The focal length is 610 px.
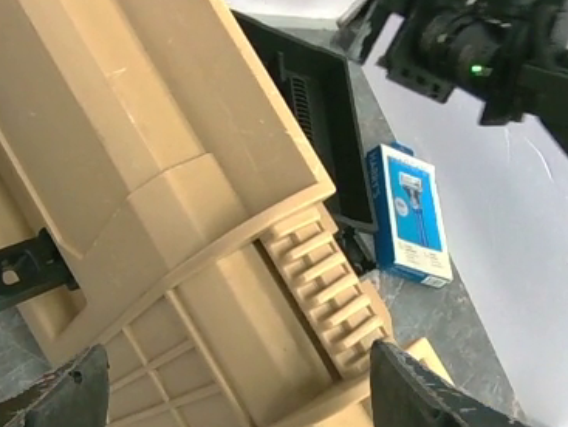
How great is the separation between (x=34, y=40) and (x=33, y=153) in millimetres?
50

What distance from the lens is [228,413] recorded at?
191 mm

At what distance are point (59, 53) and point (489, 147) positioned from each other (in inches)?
32.36

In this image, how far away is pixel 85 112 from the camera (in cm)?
19.1

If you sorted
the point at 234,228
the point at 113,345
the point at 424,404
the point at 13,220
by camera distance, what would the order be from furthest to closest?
the point at 13,220, the point at 113,345, the point at 234,228, the point at 424,404

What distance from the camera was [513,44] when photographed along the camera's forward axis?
46.6 centimetres

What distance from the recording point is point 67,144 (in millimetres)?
208

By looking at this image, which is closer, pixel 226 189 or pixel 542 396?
pixel 226 189

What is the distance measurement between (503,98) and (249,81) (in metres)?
0.350

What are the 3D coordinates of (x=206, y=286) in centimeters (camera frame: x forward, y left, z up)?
(18.2, 2.4, -2.2)

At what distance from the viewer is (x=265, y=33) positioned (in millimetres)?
829

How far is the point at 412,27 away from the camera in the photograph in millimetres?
544

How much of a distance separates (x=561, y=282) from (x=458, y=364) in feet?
0.608

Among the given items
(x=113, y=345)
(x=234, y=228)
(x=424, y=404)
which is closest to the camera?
(x=424, y=404)

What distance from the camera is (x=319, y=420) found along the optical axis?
0.168m

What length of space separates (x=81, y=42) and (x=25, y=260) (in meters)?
0.100

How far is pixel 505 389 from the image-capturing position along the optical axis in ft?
2.901

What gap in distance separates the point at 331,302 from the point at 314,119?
71.1 centimetres

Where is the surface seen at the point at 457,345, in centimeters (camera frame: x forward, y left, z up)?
(86.0, -24.5, -18.8)

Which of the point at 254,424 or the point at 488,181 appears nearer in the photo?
the point at 254,424

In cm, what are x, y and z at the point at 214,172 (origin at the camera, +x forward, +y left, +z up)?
(19.2, 2.2, 1.3)

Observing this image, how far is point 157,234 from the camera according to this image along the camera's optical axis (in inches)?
7.25

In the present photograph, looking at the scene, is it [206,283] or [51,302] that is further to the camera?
[51,302]
